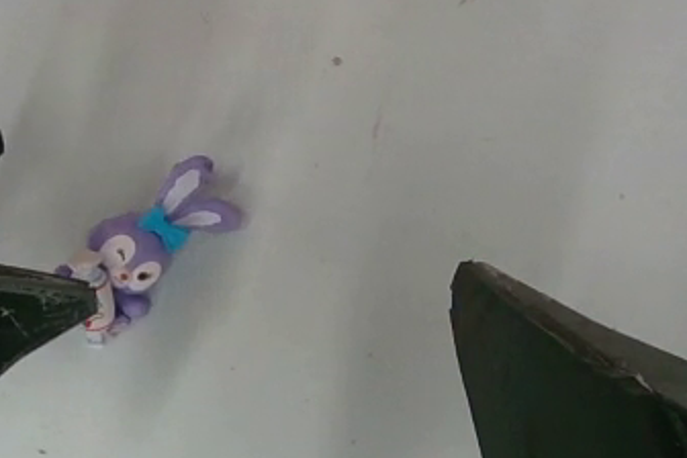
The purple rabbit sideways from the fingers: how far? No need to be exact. 3 cm to the left.
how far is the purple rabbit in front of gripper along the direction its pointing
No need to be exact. 11 cm.
